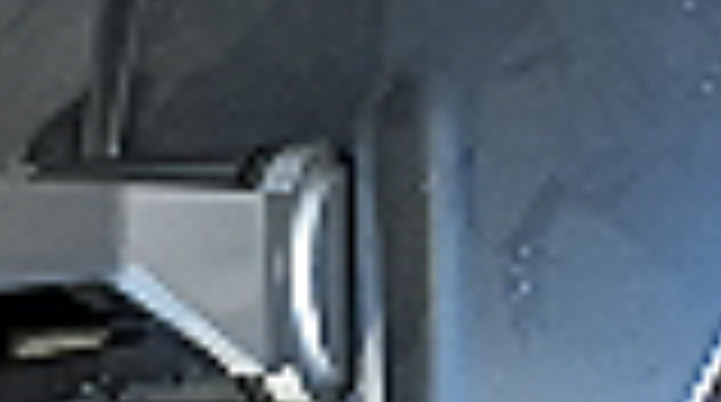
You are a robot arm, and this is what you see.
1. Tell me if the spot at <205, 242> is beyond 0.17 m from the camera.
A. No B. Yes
B
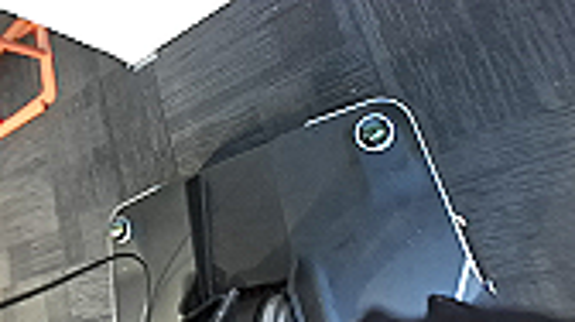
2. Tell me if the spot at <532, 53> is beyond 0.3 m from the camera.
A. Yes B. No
A
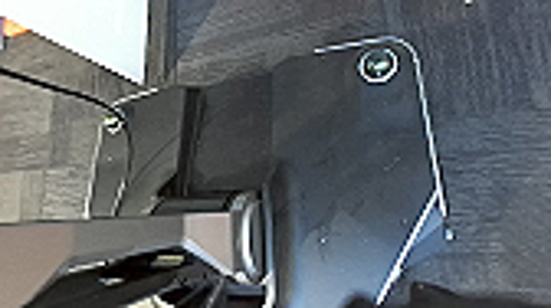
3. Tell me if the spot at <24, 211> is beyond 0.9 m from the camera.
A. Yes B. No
A
